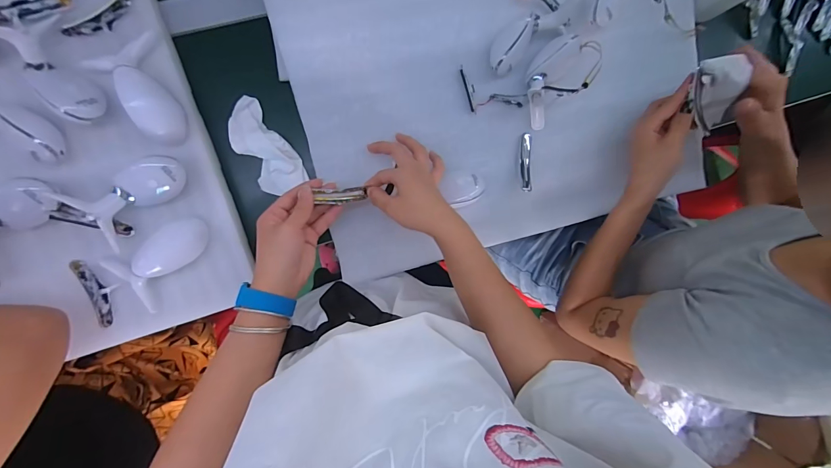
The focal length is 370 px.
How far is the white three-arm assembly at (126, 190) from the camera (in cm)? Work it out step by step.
Endpoints: (105, 237), (180, 164)
Physical span ≈ 11.6 cm
Apparent span = √((180 − 105)² + (237 − 164)²) = 105 px
Depth = focal length × physical span ÷ apparent span = 370 × 11.6 ÷ 105 = 40.9 cm
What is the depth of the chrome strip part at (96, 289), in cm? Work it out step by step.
Endpoints: (75, 259), (110, 325)
Physical span ≈ 8.7 cm
Apparent span = √((110 − 75)² + (325 − 259)²) = 75 px
Depth = focal length × physical span ÷ apparent span = 370 × 8.7 ÷ 75 = 42.9 cm
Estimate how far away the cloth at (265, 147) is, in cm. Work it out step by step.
Endpoints: (236, 103), (296, 186)
Physical span ≈ 12.9 cm
Apparent span = √((296 − 236)² + (186 − 103)²) = 102 px
Depth = focal length × physical span ÷ apparent span = 370 × 12.9 ÷ 102 = 46.8 cm
